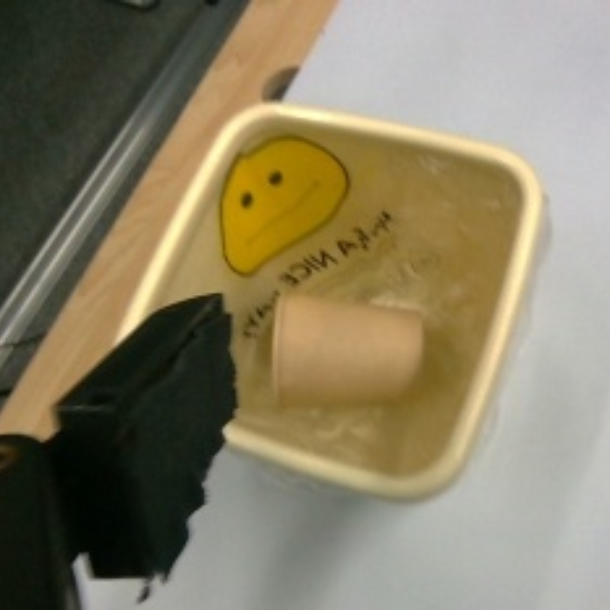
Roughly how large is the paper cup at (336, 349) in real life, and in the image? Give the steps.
True span ~ 8.4 cm
Opposite edges: (273, 349), (422, 349)
Span in pixels = 422 - 273 = 149 px
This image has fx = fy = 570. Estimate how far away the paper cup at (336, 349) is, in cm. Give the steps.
Depth = focal length * true span / span in pixels = 570 * 8.4 / 149 = 32.1 cm
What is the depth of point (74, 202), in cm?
135.1
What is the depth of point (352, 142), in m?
0.282
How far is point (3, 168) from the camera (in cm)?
142.2
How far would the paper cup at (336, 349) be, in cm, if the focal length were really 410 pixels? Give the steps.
Depth = focal length * true span / span in pixels = 410 * 8.4 / 149 = 23.1 cm
